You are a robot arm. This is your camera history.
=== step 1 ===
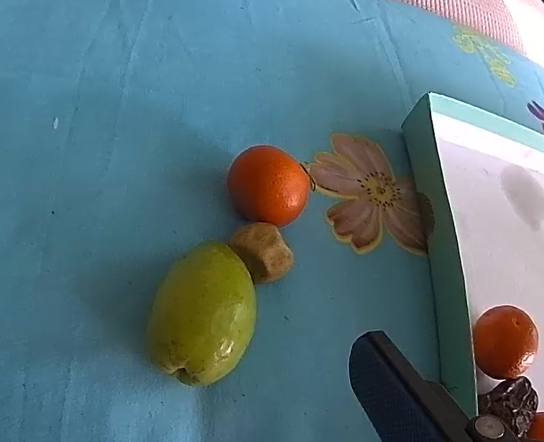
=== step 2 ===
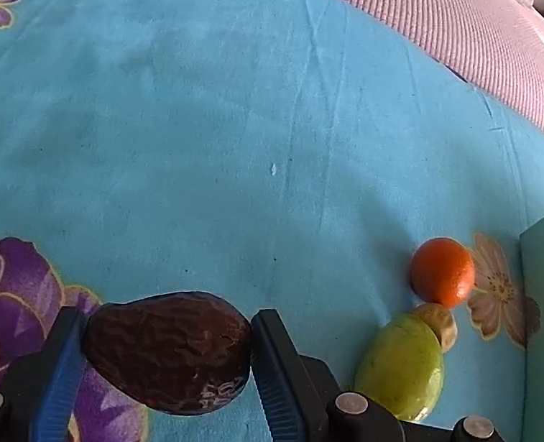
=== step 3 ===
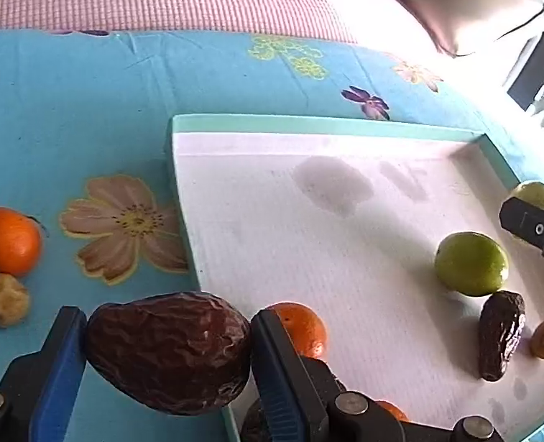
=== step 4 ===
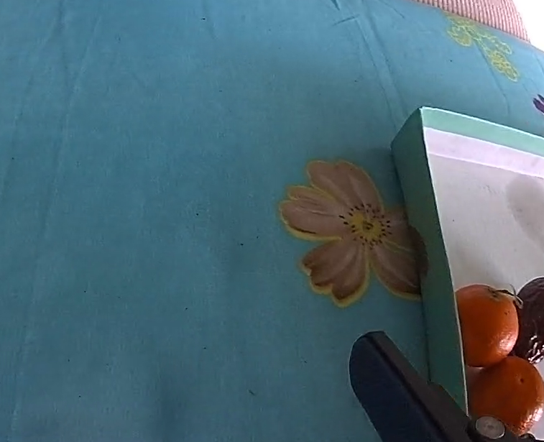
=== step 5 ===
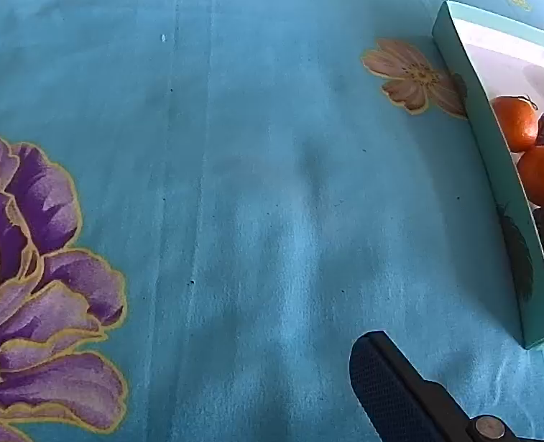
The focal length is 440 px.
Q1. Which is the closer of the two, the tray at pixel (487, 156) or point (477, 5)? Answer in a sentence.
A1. From the camera's viewpoint, the closer of the tray at pixel (487, 156) and point (477, 5) is the tray at pixel (487, 156).

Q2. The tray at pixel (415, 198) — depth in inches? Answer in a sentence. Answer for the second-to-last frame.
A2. The tray at pixel (415, 198) lies at roughly 7.8 inches from the camera.

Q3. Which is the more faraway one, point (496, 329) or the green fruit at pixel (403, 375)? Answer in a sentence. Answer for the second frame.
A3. For point (496, 329) versus the green fruit at pixel (403, 375), the deeper object is point (496, 329).

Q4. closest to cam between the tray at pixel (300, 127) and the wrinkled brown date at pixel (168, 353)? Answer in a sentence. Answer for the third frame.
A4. Comparing the tray at pixel (300, 127) and the wrinkled brown date at pixel (168, 353), the smaller distance from the camera belongs to the wrinkled brown date.

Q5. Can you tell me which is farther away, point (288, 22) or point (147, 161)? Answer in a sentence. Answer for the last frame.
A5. Of point (288, 22) and point (147, 161), the one with the larger depth is point (288, 22).

